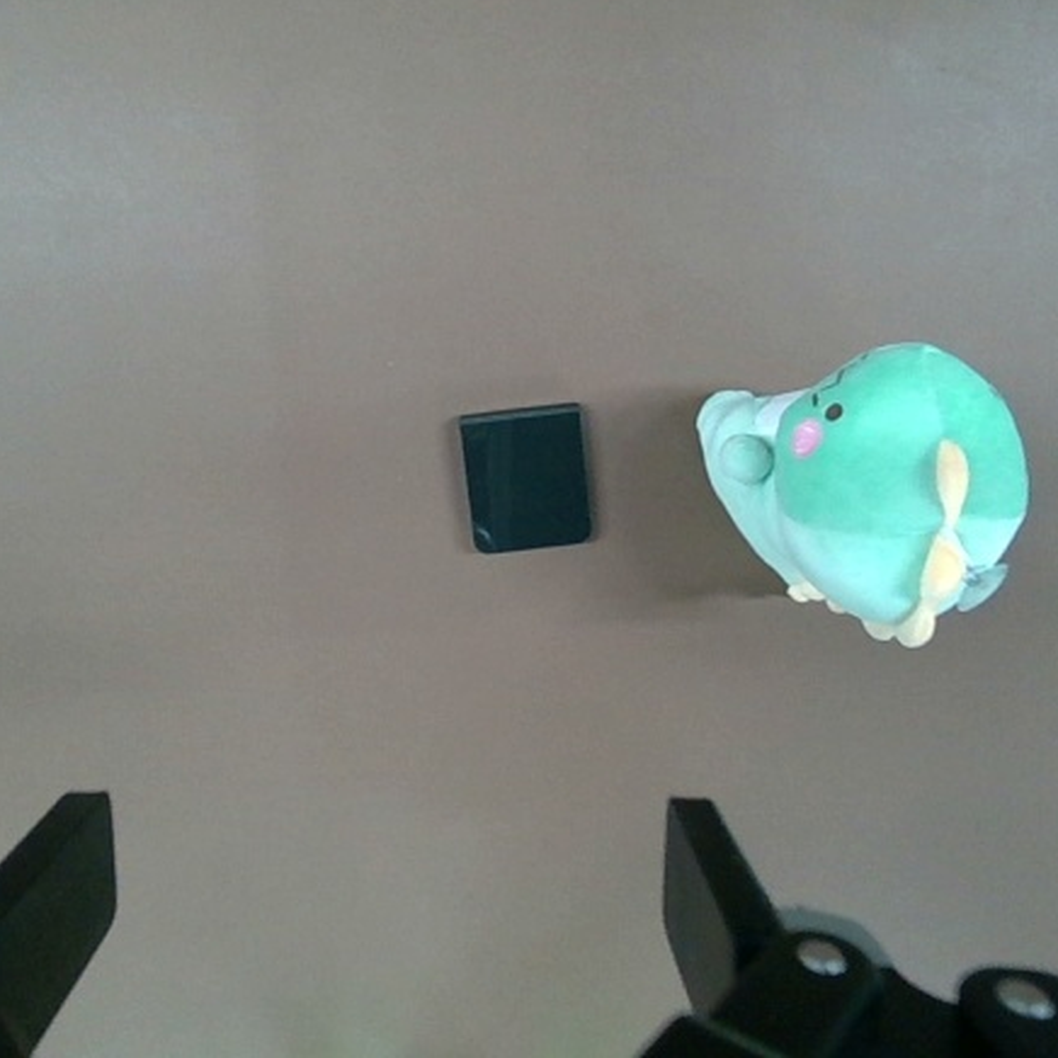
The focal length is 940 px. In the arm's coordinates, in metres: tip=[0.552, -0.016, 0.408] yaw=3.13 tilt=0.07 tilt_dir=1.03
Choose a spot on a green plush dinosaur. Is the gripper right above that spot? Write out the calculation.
Green plush dinosaur: pixel (877, 486)
Spot straight below the gripper: (459, 458)
Error right in the image: about 0.178 m
Error up in the image: about 0.013 m, ignoring height (the point only appears below the landing spot because of the viewpoint)
Image right, in the arm's axes = (cos(yaw), sin(yaw)) = (cos(3.13), sin(3.13)) = (-1.000, 0.012)
Image up, in the arm's axes = (-sin(yaw), cos(yaw)) = (-0.012, -1.000)
Move = error right * image right + error up * image up = 0.178 * (-1.000, 0.012) + 0.013 * (-0.012, -1.000) = (-0.178, -0.011) m
Goal = tip + move = (0.552, -0.016) + (-0.178, -0.011) = (0.374, -0.027) m
Length of the move = sqrt((-0.178)^2 + (-0.011)^2) = 0.178 m
Lined up (within 0.02 m)? 0.178 >= 0.02, so no
